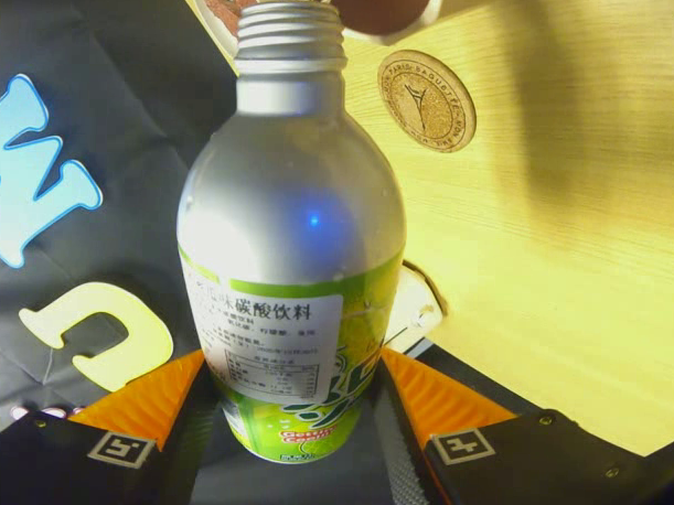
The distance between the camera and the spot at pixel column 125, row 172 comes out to 585 mm.
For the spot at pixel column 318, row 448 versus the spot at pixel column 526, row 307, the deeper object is the spot at pixel column 526, row 307.
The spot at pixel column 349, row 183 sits 78 mm from the camera.
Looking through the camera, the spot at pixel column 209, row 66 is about 573 mm away.
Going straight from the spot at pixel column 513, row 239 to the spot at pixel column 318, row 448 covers 225 mm.
